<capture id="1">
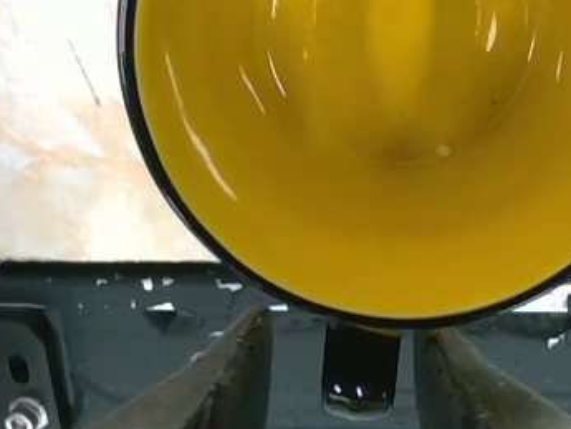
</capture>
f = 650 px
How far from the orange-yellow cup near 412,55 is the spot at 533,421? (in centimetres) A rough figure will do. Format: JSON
{"answer_cm": 10}
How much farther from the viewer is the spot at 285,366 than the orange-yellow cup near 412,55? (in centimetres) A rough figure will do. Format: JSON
{"answer_cm": 6}
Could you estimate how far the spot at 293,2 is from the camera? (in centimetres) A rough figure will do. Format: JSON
{"answer_cm": 15}
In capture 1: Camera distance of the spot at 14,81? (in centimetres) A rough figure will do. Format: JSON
{"answer_cm": 19}
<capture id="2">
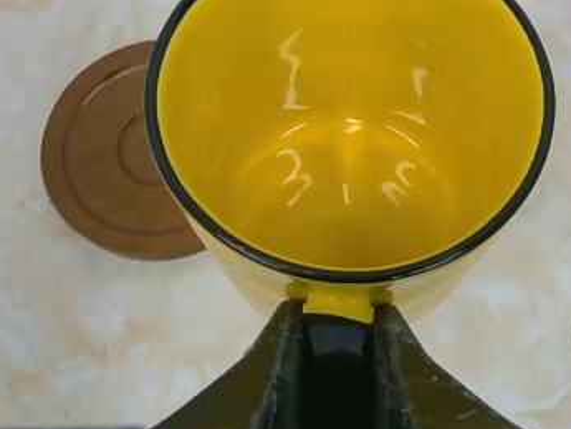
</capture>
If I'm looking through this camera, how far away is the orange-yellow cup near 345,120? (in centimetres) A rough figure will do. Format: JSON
{"answer_cm": 19}
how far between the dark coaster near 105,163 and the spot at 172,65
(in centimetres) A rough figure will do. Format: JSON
{"answer_cm": 18}
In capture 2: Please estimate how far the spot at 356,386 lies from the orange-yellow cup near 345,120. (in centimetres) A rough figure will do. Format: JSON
{"answer_cm": 9}
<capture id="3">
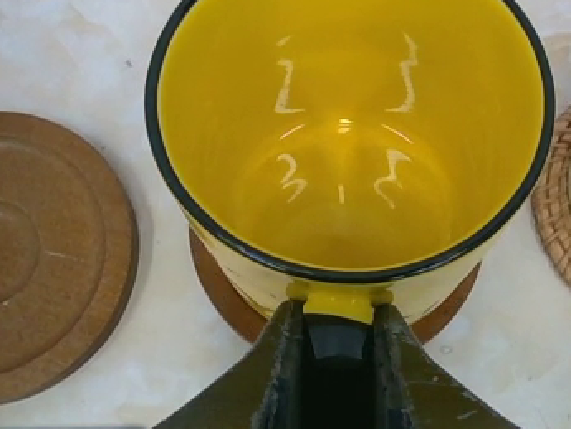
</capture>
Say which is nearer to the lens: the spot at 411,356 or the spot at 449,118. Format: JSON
{"answer": "spot at 411,356"}
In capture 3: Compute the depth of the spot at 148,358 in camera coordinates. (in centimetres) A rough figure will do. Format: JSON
{"answer_cm": 24}
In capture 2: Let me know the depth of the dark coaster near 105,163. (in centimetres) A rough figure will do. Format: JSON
{"answer_cm": 31}
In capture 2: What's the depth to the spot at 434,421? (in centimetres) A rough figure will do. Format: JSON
{"answer_cm": 8}
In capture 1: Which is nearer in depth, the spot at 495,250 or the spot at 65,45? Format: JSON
{"answer": "spot at 495,250"}
